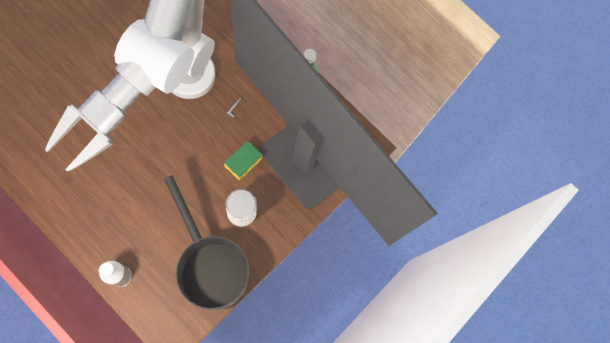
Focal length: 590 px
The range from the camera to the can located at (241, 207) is 4.7 feet.
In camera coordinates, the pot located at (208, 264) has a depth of 4.9 feet.
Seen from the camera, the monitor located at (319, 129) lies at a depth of 4.3 feet.
